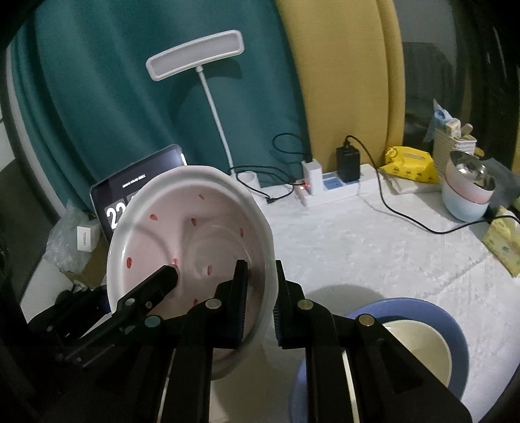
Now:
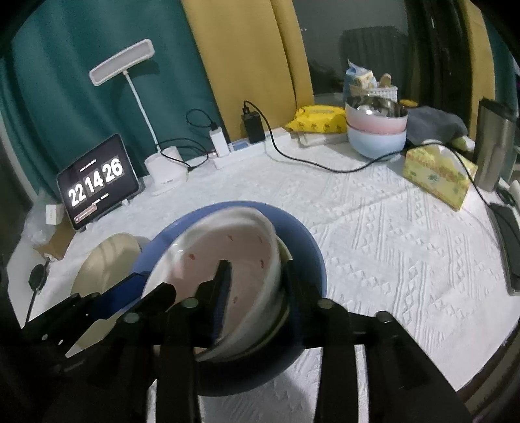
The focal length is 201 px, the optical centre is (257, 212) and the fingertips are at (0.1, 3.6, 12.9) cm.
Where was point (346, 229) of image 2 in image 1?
[448, 299]
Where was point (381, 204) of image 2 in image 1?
[469, 273]
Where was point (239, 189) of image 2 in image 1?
[346, 245]
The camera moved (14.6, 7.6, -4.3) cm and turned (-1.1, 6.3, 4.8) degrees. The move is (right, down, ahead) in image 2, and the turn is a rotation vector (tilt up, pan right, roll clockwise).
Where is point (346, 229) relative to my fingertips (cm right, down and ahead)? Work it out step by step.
Same point in image 1: (448, 299)
Lens distortion: too large to triangulate
Estimated depth ≈ 23.5 cm
Right of the camera ≈ 11.2 cm
Down from the camera ≈ 2.1 cm
Offset = (right, down, depth) - fingertips = (11.2, 2.1, 23.5) - (0.1, 3.6, 12.9) = (11.1, -1.5, 10.6) cm
Would the fingertips close on that exact spot? no
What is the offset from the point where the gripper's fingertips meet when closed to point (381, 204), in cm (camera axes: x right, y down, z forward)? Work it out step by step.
Same point in image 1: (469, 273)
Lens distortion: too large to triangulate
Estimated depth ≈ 24.5 cm
Right of the camera ≈ 17.5 cm
Down from the camera ≈ -1.1 cm
Offset = (right, down, depth) - fingertips = (17.5, -1.1, 24.5) - (0.1, 3.6, 12.9) = (17.4, -4.7, 11.6) cm
Would the fingertips close on that exact spot? no
